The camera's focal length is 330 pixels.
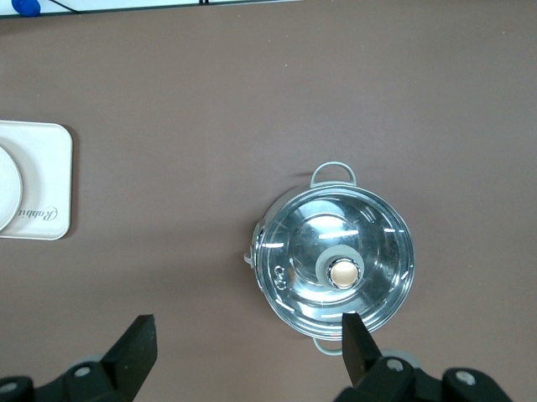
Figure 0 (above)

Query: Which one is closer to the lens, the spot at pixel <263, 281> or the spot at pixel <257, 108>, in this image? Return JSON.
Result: {"result": "spot at pixel <263, 281>"}
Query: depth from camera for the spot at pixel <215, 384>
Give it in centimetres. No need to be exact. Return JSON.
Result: {"result_cm": 64}
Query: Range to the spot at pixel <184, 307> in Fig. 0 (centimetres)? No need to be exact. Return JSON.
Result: {"result_cm": 63}
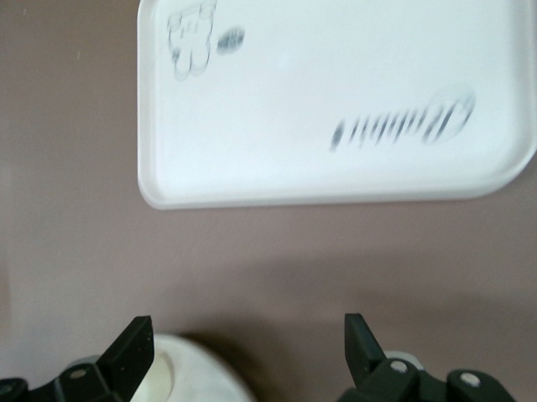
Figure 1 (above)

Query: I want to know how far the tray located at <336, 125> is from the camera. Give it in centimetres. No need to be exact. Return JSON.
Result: {"result_cm": 23}
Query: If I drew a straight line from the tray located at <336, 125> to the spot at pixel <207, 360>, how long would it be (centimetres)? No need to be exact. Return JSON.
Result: {"result_cm": 21}
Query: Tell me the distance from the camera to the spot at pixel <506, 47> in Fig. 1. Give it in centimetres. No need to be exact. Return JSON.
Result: {"result_cm": 18}
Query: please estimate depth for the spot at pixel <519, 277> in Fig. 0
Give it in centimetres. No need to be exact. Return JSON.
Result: {"result_cm": 63}
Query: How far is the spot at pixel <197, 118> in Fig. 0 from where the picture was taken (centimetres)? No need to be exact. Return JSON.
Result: {"result_cm": 61}
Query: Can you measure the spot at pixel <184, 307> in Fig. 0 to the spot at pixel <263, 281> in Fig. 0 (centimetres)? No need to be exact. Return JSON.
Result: {"result_cm": 22}
